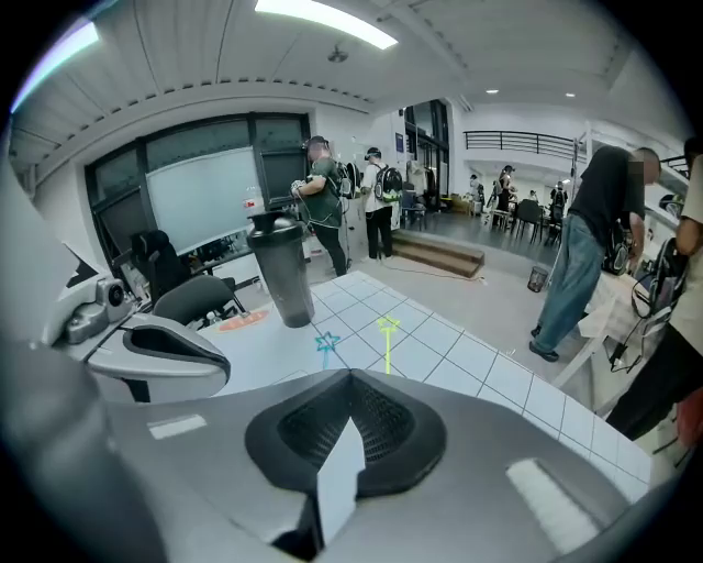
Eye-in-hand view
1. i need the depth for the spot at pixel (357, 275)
About 0.49 meters.
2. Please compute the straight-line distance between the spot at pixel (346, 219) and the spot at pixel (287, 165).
Best guess: 1.35 meters.
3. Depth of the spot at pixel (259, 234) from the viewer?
Approximately 0.22 meters.
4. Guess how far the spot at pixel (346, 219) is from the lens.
The depth is 2.47 meters.
